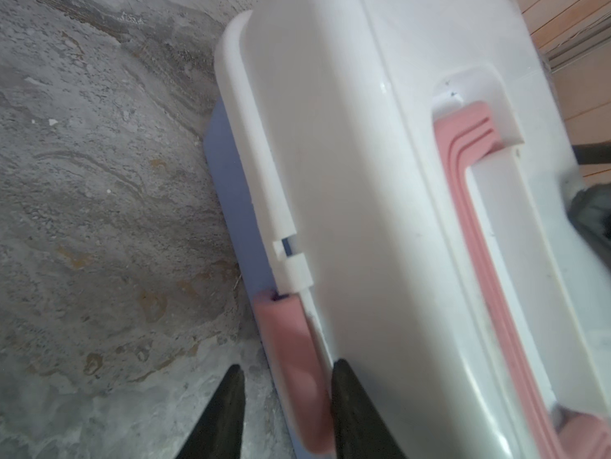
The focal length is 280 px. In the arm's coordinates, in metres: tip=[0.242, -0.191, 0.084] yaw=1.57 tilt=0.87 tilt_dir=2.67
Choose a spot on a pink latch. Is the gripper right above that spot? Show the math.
Pink latch: at (292, 363)
Where the gripper would land: (281, 377)
Gap right in the picture ~ 0.004 m
Gap up in the picture ~ 0.005 m
Picture right, in the arm's axes = (cos(yaw), sin(yaw)) = (cos(1.57), sin(1.57)) = (0.001, 1.000)
Picture up, in the arm's axes = (-sin(yaw), cos(yaw)) = (-1.000, 0.001)
Move = gap right * picture right + gap up * picture up = 0.004 * (0.001, 1.000) + 0.005 * (-1.000, 0.001) = (-0.005, 0.004) m
Target = tip + move = (0.242, -0.191) + (-0.005, 0.004) = (0.237, -0.187) m
Distance to move = sqrt((-0.005)**2 + 0.004**2) = 0.006 m
Lined up (within 0.02 m)? 0.006 < 0.02, so yes
